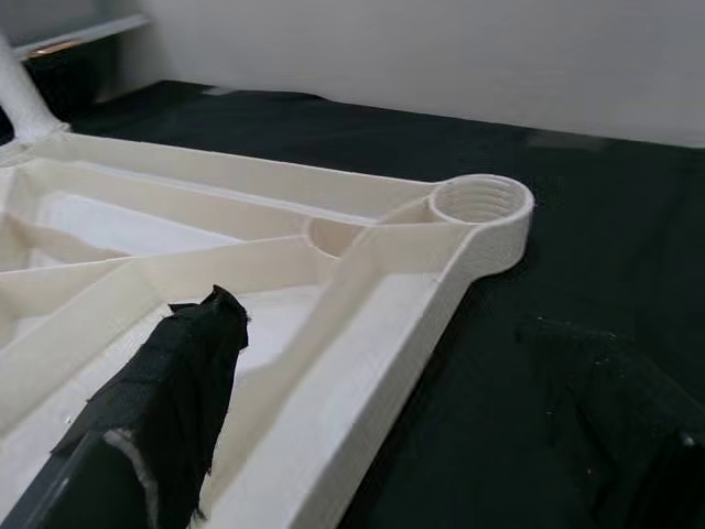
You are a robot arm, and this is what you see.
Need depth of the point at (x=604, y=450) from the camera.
73 mm
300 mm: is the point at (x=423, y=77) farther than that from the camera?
yes
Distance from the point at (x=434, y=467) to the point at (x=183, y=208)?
257 mm
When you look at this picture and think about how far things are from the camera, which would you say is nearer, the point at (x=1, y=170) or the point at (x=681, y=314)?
the point at (x=681, y=314)
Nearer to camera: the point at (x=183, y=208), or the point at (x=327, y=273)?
the point at (x=327, y=273)
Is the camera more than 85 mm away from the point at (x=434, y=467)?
yes
